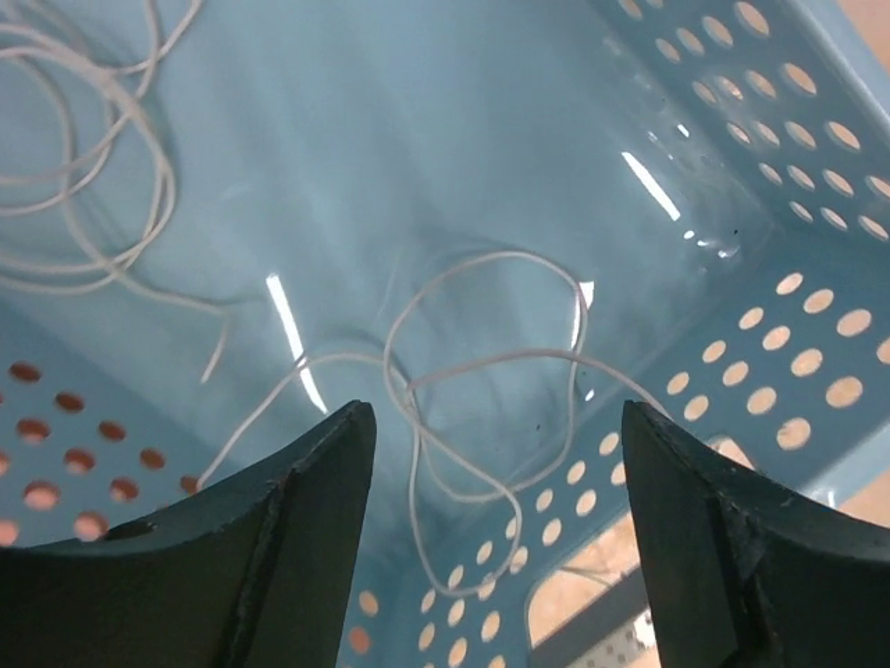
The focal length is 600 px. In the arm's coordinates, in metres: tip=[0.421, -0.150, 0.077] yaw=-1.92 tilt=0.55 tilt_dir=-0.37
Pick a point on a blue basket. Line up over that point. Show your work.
Blue basket: at (673, 142)
Going straight down, the gripper lands at: (496, 339)
Offset right in the picture: about 0.054 m
Offset up in the picture: about 0.063 m
Picture right, in the arm's axes = (cos(yaw), sin(yaw)) = (cos(-1.92), sin(-1.92)) = (-0.342, -0.940)
Picture up, in the arm's axes = (-sin(yaw), cos(yaw)) = (0.940, -0.342)
Move = offset right * picture right + offset up * picture up = 0.054 * (-0.342, -0.940) + 0.063 * (0.940, -0.342) = (0.041, -0.072) m
Target = tip + move = (0.421, -0.150) + (0.041, -0.072) = (0.462, -0.222) m
Length of the move = sqrt(0.041^2 + (-0.072)^2) = 0.083 m
Lined up already (within 0.02 m)? 0.083 >= 0.02, so no
